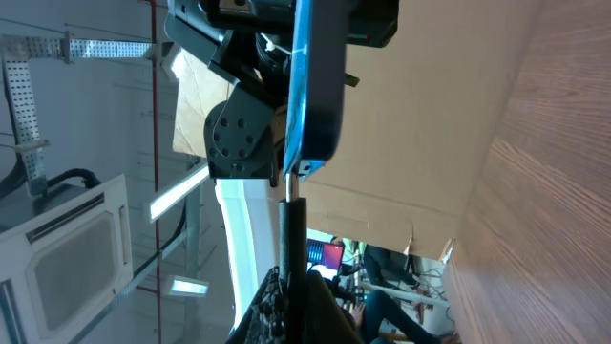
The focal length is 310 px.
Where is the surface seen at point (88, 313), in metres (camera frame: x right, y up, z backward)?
(-1.594, -1.065, -2.280)

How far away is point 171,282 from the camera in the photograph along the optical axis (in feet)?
11.60

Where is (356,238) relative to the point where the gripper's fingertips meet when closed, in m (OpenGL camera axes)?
(0.151, -0.155, -0.774)

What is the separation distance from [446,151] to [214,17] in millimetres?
731

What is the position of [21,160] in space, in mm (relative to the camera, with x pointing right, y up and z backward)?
(-1698, 64, -1852)

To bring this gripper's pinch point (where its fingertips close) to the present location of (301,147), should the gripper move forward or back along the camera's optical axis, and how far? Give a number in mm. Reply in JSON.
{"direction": "back", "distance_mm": 32}

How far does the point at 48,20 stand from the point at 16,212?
1398 mm

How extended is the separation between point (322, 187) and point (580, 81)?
0.56 meters

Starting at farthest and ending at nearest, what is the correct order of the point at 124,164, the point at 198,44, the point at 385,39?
the point at 124,164, the point at 198,44, the point at 385,39

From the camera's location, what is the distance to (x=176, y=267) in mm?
3911

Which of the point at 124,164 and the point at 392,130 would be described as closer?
the point at 392,130

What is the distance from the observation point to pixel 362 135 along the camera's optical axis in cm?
78.9

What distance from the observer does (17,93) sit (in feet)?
5.59

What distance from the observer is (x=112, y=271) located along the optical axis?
2.47 metres

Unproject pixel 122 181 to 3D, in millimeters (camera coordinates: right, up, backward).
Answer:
(-1438, -83, -2460)

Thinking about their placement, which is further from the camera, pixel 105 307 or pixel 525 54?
pixel 105 307

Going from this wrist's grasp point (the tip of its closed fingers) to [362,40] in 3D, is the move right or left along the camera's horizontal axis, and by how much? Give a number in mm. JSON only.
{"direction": "right", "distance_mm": 32}

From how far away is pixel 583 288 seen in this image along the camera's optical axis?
40.1 centimetres

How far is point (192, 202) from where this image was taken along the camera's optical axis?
148.21 inches

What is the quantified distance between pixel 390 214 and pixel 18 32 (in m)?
2.62

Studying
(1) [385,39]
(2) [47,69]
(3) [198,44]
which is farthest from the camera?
(2) [47,69]

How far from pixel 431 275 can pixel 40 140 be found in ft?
10.12

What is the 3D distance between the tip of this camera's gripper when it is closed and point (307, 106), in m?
0.06

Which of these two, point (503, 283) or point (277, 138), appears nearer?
point (277, 138)

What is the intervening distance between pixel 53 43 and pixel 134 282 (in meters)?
2.20

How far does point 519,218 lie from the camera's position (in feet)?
1.87

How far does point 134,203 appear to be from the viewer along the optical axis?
3.52 m
